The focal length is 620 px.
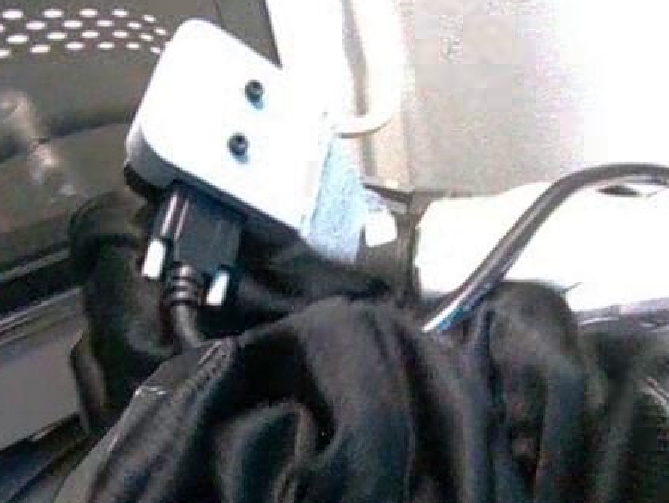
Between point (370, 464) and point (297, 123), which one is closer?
point (370, 464)

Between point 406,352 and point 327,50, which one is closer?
point 406,352

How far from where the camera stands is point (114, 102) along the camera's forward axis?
0.42 m

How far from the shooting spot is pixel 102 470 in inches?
2.90

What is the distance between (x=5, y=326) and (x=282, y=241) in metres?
0.28

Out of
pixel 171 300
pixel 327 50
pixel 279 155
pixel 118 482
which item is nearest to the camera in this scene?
pixel 118 482

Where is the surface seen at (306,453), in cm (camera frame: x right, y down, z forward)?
(-0.4, 2.6, 7.9)

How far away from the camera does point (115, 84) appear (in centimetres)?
41.9

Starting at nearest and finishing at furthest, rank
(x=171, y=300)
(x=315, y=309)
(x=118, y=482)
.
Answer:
1. (x=118, y=482)
2. (x=315, y=309)
3. (x=171, y=300)

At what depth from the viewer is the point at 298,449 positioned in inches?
3.14

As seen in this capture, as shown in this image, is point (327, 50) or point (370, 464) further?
point (327, 50)

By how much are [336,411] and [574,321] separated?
40mm

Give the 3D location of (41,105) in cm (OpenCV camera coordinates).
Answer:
(-18.5, -9.2, 39.2)

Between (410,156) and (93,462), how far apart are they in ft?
2.57

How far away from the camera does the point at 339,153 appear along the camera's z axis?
190 millimetres

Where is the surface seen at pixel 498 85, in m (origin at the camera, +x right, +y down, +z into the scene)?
(0.187, -0.189, 0.719)

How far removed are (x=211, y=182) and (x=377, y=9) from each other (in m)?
0.58

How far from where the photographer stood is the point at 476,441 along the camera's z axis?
0.08m

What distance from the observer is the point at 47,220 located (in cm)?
40.7

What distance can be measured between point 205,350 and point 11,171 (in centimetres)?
35.6

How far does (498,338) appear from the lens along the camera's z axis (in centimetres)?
9.4

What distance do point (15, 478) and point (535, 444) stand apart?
0.40 metres

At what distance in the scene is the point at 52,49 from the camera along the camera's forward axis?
0.39 meters
